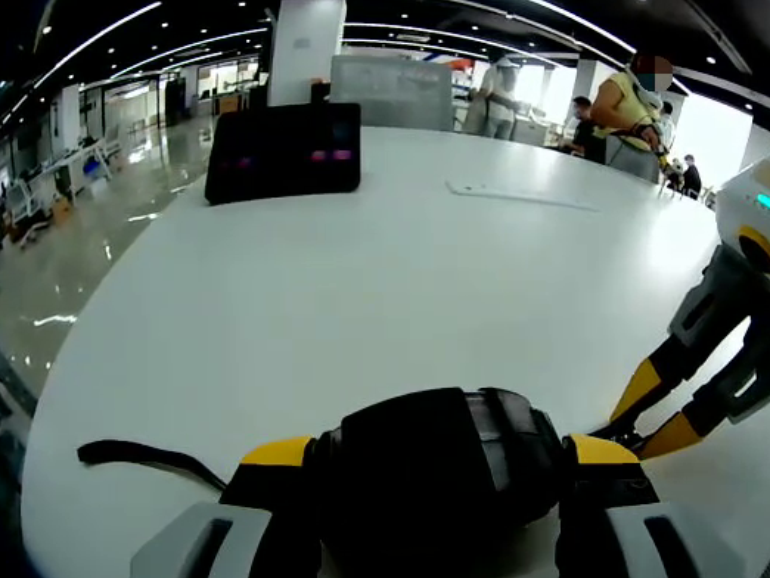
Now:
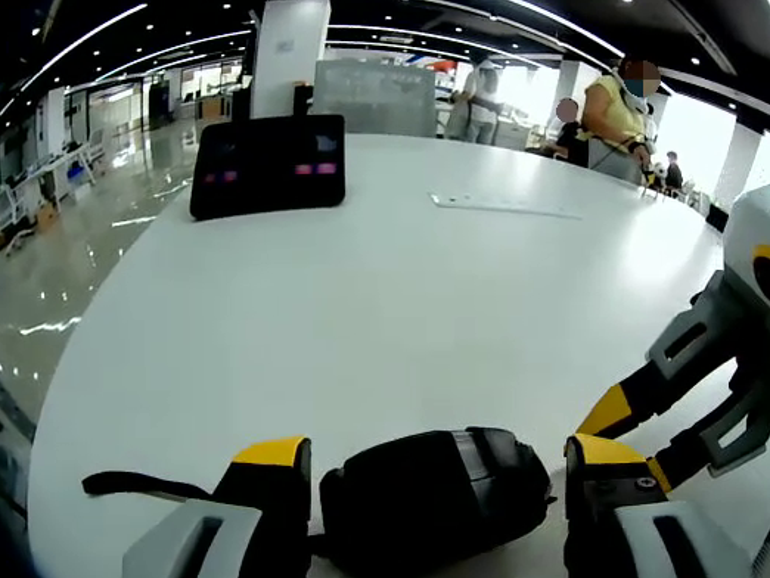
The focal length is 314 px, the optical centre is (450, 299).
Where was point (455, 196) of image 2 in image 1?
[471, 185]
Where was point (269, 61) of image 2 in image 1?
[285, 58]
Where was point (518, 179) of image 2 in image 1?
[535, 170]
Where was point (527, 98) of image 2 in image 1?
[544, 96]
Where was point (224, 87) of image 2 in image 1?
[241, 84]
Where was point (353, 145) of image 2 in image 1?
[369, 136]
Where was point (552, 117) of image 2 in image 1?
[569, 116]
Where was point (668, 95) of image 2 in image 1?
[686, 95]
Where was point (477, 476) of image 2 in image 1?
[488, 438]
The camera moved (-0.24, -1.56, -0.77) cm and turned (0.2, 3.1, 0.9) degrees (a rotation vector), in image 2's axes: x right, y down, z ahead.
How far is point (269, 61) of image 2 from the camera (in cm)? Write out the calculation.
In image 1: (285, 58)
Lens distortion: too large to triangulate
Estimated depth ≈ 295.7 cm
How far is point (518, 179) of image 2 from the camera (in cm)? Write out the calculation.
In image 1: (535, 170)
Lens distortion: too large to triangulate
Estimated depth ≈ 72.0 cm
